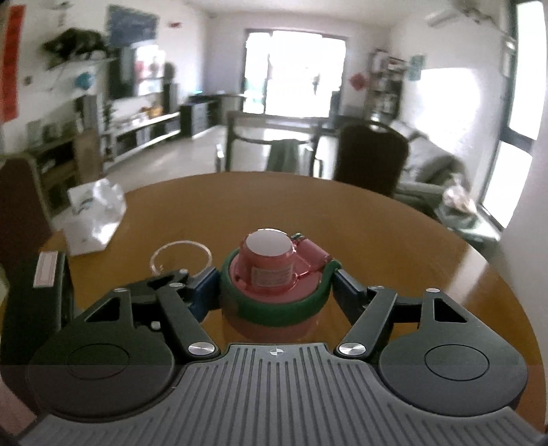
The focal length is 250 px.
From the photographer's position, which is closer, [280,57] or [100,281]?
[100,281]

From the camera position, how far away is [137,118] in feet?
9.38

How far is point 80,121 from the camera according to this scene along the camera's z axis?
1919 millimetres

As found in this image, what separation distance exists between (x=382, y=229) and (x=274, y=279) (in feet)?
1.55

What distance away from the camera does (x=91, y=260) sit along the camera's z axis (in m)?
0.37

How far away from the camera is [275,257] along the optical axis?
0.11 m

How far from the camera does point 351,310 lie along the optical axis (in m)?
0.11

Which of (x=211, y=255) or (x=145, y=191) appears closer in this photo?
(x=211, y=255)

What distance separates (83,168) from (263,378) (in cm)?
277.2

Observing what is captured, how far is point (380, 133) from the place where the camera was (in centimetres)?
113.8

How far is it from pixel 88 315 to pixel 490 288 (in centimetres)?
57.1

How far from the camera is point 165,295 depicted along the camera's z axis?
0.08 meters

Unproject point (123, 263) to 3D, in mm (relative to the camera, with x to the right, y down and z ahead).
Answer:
(-266, 68, 378)

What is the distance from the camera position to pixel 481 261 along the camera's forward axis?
43.2 cm

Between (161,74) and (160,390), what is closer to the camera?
(160,390)

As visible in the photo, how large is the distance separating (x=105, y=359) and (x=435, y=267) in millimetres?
508

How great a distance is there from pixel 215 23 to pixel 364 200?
5.00m

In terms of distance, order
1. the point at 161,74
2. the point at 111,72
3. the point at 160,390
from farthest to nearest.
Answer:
1. the point at 161,74
2. the point at 111,72
3. the point at 160,390

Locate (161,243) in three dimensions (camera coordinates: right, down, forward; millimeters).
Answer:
(-215, 35, 434)

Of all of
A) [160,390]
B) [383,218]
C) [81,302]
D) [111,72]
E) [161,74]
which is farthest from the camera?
[161,74]

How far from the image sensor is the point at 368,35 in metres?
3.36

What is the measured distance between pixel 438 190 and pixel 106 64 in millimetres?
3704

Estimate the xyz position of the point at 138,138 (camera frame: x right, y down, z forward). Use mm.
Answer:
(-1895, -1158, 2943)
